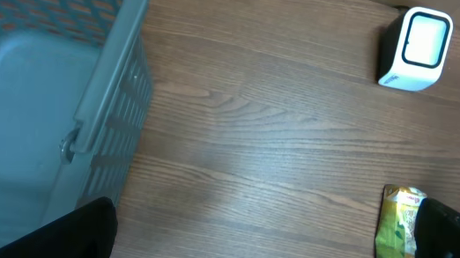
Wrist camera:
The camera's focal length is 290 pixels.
to point at the green packet at pixel 396,245 how must the gripper move in left right and up down
A rough figure will do.
Answer: right by 210 mm, down by 308 mm
How far does the hand have to reach forward to get level with the green packet at pixel 396,245? A rough figure will do.
Answer: approx. 237 mm
